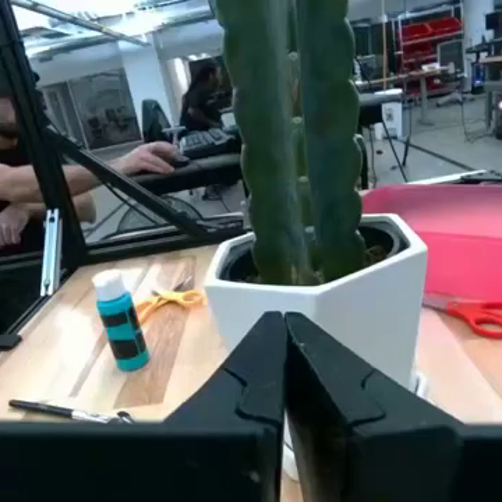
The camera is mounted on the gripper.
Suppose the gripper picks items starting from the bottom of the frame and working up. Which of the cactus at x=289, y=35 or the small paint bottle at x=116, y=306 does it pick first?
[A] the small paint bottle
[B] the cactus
A
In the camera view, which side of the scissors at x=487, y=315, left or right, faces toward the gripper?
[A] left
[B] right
A
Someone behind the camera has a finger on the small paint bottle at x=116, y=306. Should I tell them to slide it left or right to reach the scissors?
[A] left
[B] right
B
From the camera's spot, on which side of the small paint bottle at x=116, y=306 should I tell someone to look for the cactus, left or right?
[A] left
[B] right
B
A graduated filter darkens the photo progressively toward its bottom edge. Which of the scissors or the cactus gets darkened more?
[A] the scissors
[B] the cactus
A
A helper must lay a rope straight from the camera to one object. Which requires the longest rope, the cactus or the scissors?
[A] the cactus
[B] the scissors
B
